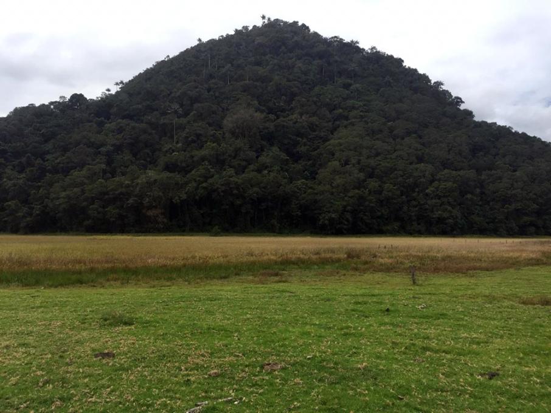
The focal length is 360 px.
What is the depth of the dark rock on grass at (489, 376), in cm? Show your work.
Endpoints: (479, 376), (499, 374)
Real span ~ 37.6 cm
Apparent span = sqrt((499 - 479)**2 + (376 - 374)**2) = 20 px
Distance = focal length * real span / apparent span = 360 * 37.6 / 20 = 676.8 cm
